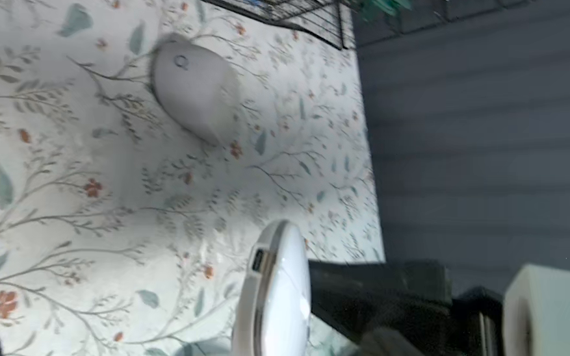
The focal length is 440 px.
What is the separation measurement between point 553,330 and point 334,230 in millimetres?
485

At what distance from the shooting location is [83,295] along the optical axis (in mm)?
282

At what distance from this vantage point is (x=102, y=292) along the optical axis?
0.30 metres

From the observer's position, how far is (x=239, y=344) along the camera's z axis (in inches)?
6.34

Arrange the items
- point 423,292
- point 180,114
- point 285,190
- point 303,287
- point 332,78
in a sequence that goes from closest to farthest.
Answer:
point 303,287 → point 423,292 → point 180,114 → point 285,190 → point 332,78

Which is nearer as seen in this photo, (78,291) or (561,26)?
(78,291)

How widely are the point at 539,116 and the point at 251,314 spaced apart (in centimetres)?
69.5

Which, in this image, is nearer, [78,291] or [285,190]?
[78,291]

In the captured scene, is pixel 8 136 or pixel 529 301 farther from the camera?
pixel 8 136

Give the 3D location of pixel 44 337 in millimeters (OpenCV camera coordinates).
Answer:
(-147, 93, 257)

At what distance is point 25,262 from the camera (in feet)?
0.81

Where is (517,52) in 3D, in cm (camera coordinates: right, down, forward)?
(33.1, -18.0, 73.5)

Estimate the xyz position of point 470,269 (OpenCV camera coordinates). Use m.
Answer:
(0.269, 0.124, 0.800)

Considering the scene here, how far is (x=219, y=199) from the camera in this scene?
1.375ft

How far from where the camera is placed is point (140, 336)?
32.6cm

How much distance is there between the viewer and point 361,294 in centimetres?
23.7

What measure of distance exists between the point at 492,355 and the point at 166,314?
0.730 feet

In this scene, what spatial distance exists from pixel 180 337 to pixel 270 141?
223mm

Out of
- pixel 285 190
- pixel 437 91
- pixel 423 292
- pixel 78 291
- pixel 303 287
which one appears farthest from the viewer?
pixel 437 91

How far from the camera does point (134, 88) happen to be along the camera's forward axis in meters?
0.33

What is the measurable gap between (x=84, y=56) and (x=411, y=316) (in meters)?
0.24

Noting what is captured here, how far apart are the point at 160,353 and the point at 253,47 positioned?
305 millimetres

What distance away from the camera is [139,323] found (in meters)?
0.33
